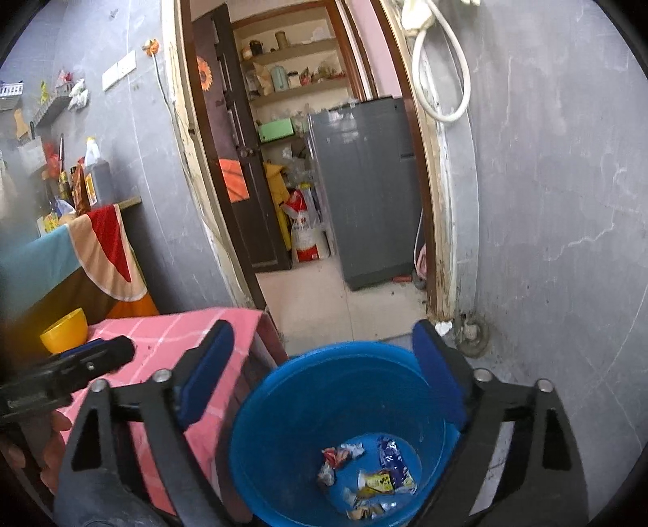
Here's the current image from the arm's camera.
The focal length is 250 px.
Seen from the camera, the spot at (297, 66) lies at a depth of 152cm.
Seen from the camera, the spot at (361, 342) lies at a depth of 32cm.
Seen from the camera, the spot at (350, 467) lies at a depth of 34cm.
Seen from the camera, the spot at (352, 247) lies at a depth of 110cm.
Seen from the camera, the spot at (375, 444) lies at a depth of 37cm.
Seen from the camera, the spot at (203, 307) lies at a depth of 79cm.
